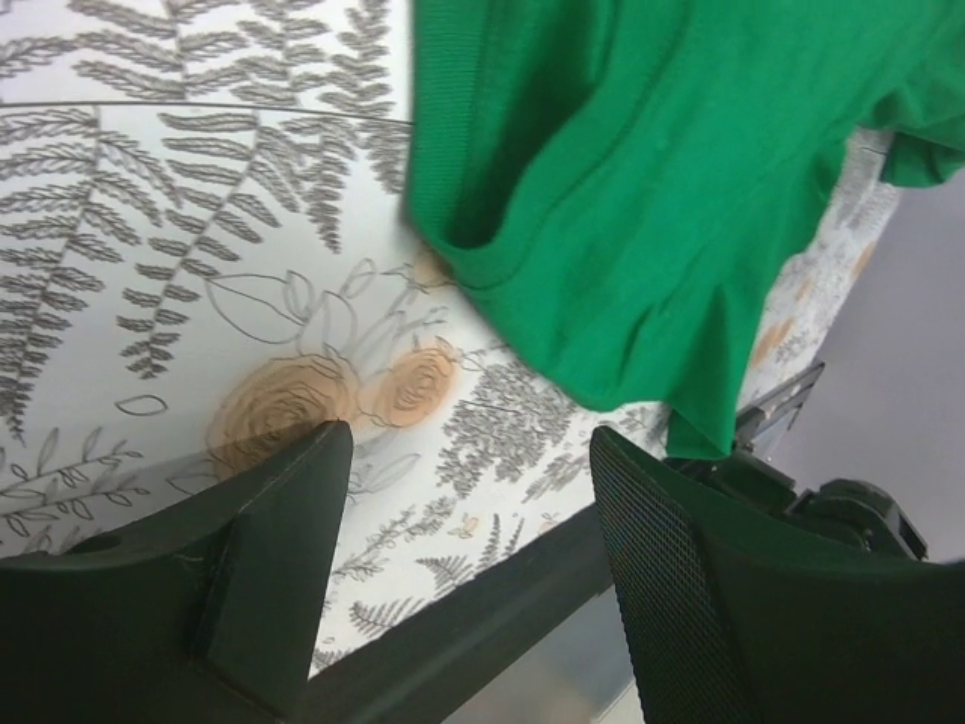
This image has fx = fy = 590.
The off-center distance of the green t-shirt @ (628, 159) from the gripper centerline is 4.2 cm right.
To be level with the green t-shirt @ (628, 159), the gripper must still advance 5.7 cm.
